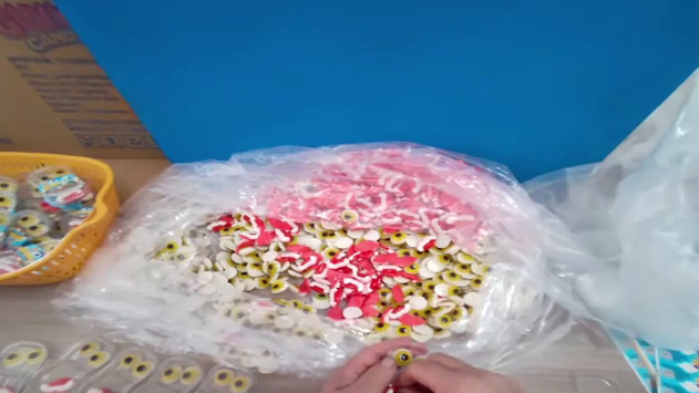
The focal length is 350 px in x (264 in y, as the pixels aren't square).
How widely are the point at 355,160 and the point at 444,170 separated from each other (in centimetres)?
11.3

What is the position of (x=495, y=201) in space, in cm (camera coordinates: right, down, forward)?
(17.6, 1.0, 41.5)

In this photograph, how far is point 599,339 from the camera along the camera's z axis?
1.149 ft

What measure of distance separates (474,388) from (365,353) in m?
0.11

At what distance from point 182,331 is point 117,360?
0.273ft

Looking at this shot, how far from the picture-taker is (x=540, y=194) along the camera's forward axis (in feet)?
1.52

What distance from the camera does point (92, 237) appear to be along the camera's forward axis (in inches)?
16.57

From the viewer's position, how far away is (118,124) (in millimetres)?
561

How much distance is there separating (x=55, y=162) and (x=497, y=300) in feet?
1.93

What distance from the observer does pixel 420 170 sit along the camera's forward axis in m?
0.44

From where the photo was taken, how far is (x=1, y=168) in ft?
1.60

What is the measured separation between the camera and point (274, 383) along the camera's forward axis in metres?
0.31

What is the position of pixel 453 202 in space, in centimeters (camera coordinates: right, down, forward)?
(12.5, 1.0, 41.5)

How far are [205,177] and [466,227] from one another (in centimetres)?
31.9

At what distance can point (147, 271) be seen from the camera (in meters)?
0.40

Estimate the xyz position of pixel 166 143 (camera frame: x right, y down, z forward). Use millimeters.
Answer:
(-224, -81, 466)

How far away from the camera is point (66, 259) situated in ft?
1.26
